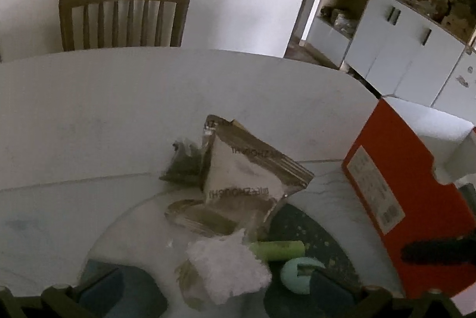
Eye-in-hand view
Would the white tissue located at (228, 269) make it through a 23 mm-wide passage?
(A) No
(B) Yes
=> A
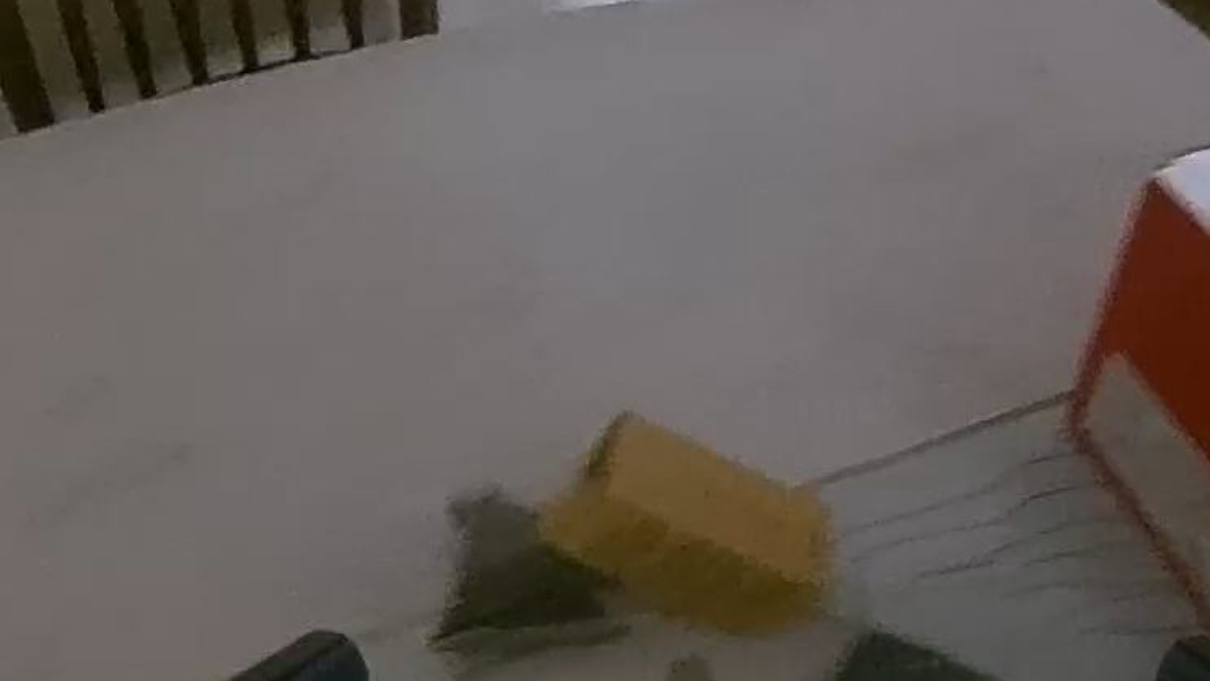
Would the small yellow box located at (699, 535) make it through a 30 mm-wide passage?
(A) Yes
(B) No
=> B
